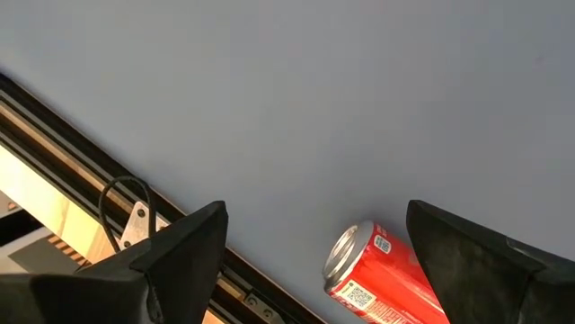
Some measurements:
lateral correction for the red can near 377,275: Right by 4.1cm
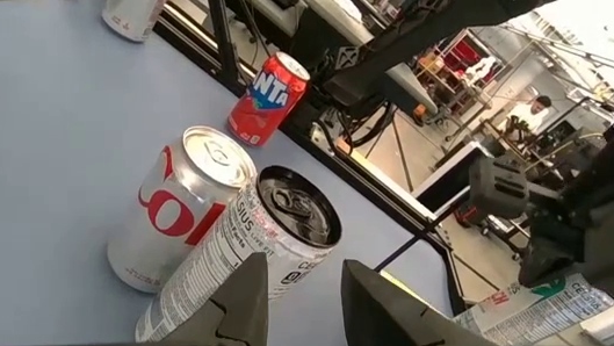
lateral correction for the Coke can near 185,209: Left by 6.7cm
